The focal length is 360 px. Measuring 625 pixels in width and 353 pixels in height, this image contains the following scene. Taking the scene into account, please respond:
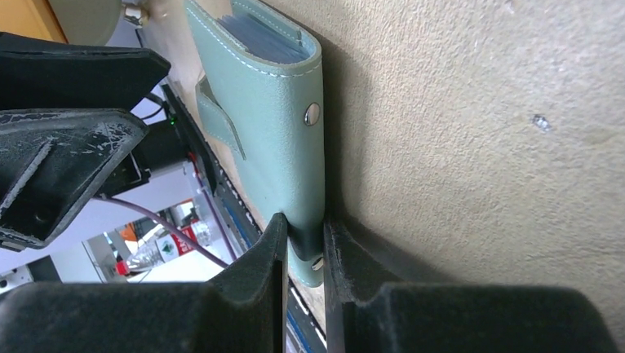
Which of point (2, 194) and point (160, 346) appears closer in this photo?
point (160, 346)

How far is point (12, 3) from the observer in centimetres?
29.1

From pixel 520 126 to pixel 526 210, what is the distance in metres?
0.016

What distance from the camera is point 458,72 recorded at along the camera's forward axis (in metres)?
0.068

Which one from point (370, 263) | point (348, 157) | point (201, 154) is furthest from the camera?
point (201, 154)

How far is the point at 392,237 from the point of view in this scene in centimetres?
11.3

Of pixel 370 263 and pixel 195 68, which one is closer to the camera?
pixel 370 263

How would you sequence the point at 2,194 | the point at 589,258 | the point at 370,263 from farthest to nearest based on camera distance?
the point at 2,194 → the point at 370,263 → the point at 589,258

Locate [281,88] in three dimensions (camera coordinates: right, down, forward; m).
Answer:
(-0.009, -0.024, 0.097)

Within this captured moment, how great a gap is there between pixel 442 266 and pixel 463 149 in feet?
0.123

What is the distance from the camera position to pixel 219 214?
52.3 centimetres

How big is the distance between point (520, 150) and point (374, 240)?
0.070 m

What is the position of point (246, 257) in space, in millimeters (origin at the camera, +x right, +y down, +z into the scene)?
(-18, 21, 94)

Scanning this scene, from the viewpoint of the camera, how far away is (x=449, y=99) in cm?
7.2

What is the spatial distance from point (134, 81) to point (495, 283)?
0.561 ft

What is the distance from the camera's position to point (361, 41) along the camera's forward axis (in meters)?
0.090

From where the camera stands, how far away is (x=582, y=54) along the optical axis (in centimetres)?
4.8

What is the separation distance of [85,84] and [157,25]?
10.87 inches

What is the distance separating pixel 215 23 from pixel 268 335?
107 mm

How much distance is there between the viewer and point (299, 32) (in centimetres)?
10.5

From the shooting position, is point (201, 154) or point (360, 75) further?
point (201, 154)

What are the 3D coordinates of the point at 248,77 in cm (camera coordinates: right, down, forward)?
(-1.9, -3.0, 10.8)

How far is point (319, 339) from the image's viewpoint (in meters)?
0.262
